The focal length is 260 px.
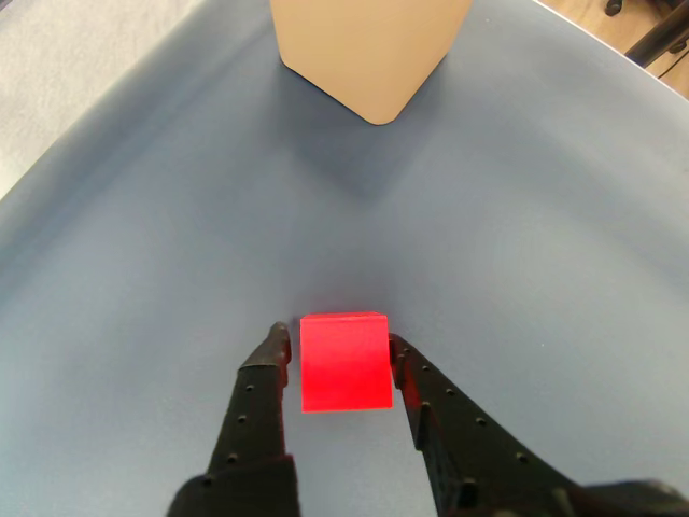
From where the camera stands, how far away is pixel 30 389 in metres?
0.14

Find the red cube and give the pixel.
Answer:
(345,361)
